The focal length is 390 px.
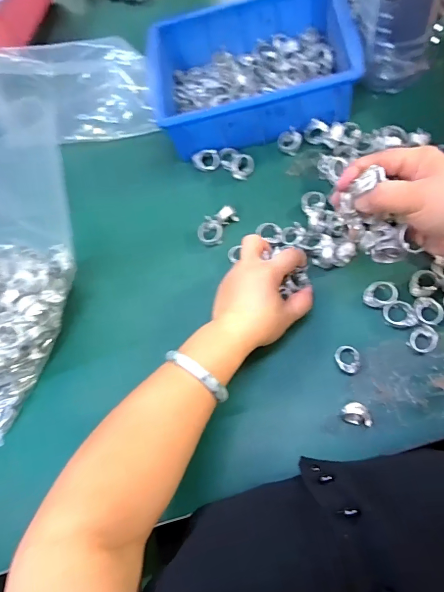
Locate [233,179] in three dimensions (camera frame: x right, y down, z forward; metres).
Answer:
(0.016, -0.142, 0.502)

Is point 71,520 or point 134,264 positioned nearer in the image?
point 71,520

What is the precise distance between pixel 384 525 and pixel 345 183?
0.258 meters

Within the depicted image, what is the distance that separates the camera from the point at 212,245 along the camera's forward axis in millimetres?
481

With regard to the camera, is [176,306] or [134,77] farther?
[134,77]

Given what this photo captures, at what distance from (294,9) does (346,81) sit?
0.164 m

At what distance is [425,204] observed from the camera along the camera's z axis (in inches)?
11.50

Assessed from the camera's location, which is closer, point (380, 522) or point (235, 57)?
point (380, 522)

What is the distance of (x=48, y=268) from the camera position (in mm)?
449

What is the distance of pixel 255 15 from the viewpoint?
21.76 inches

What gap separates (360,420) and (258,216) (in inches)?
10.48

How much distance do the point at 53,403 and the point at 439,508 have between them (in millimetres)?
410

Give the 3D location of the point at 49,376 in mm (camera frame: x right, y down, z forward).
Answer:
(-202, 96, 457)

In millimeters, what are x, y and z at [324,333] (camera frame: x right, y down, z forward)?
(108, 41, 397)

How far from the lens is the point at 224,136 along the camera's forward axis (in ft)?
1.698

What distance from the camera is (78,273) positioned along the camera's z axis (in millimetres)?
476

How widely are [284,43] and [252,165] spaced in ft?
0.602

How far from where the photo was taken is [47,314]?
435 millimetres

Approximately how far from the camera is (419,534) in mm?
184

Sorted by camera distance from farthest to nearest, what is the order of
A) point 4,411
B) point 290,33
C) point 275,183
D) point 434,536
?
1. point 290,33
2. point 275,183
3. point 4,411
4. point 434,536

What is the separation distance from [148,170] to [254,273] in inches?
9.82

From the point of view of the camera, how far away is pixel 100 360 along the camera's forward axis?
0.475 meters

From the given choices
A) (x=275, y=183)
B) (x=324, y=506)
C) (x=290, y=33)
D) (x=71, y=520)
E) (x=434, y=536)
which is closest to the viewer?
(x=434, y=536)
